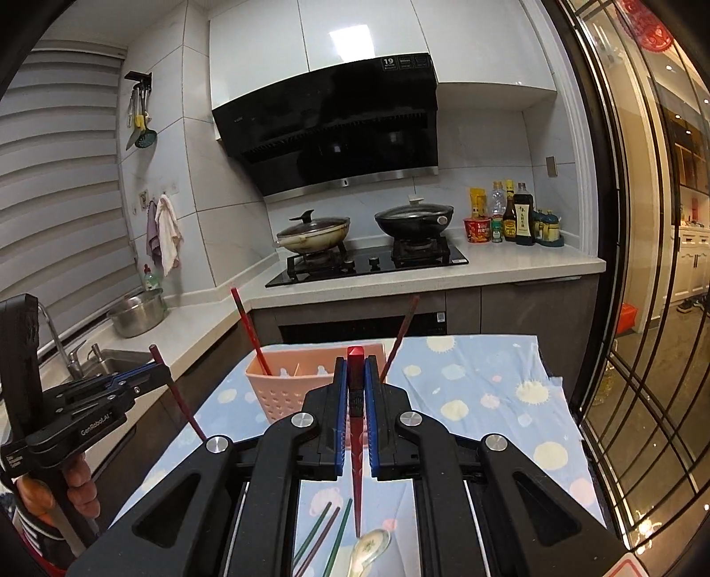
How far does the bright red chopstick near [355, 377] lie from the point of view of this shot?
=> About 11.7 cm from the camera.
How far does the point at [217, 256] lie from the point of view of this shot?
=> Looks like 97.0 cm.
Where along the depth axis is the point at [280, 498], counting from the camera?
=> I'd say 5.0 cm.
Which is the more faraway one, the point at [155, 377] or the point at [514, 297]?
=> The point at [514, 297] is deeper.
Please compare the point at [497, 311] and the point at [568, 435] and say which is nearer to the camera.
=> I'd say the point at [568, 435].
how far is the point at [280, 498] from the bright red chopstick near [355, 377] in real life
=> Around 7.0 cm, point to point.
